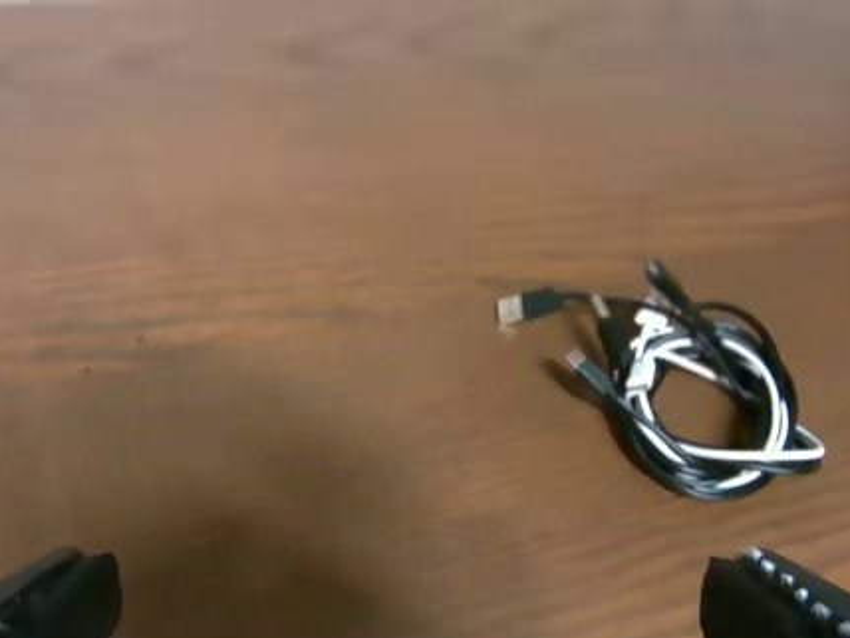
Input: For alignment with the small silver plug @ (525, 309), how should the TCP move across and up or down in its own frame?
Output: right 0.055 metres, then down 0.049 metres
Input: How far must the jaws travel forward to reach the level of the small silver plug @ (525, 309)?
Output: 0.233 metres
